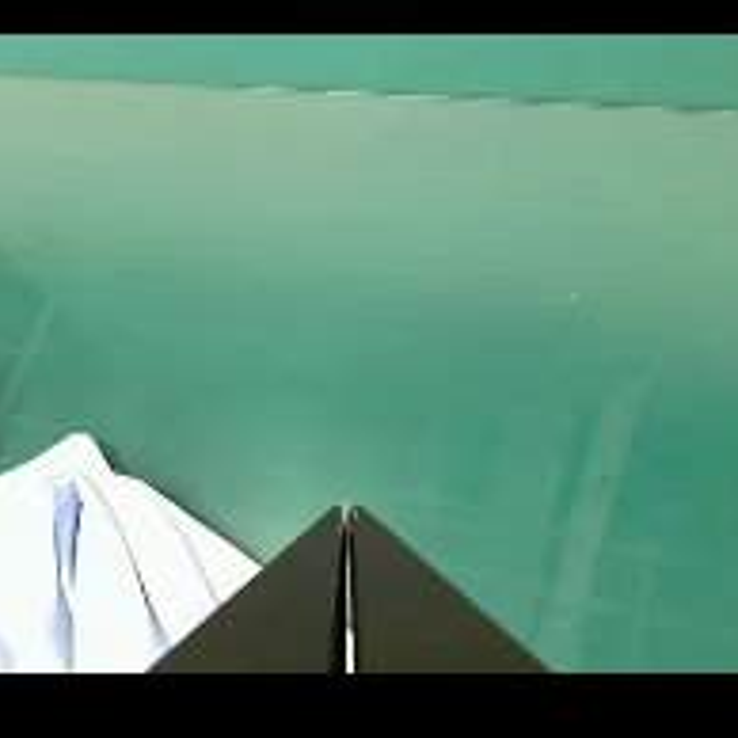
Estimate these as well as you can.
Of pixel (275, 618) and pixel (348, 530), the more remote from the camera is pixel (348, 530).
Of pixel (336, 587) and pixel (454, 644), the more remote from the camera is pixel (336, 587).
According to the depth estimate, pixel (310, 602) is 12 centimeters from the camera.
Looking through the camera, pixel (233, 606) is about 12 centimeters away.
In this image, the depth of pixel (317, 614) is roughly 12 centimeters.
